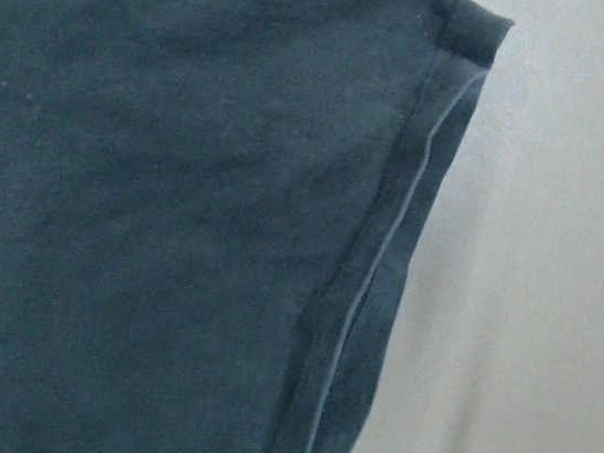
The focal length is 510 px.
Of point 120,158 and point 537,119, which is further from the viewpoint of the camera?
point 537,119

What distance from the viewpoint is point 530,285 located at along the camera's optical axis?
215 mm

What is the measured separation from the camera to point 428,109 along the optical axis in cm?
21.0

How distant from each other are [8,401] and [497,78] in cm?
22.8

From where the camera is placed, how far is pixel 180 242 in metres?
0.190

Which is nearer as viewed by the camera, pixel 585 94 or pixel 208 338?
pixel 208 338

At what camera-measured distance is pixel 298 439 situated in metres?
0.186

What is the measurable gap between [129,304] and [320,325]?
70mm

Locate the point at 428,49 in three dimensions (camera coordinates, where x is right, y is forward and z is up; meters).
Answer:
(0.053, 0.215, 0.075)

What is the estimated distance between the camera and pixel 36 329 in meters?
0.181

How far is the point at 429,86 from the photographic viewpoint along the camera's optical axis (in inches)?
8.37

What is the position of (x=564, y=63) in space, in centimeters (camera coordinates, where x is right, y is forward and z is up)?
(11.8, 22.7, 7.3)

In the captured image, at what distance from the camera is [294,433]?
0.186 metres

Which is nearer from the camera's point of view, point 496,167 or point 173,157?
point 173,157

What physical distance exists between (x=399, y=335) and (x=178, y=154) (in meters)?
0.111

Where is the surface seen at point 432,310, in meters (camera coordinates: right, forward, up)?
(0.053, 0.208, -0.034)

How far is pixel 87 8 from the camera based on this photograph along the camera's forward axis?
19.1 centimetres

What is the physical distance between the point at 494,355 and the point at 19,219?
0.619ft

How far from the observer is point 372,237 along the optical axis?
0.660ft

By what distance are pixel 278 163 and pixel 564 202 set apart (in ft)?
0.415

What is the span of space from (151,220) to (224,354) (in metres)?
0.056
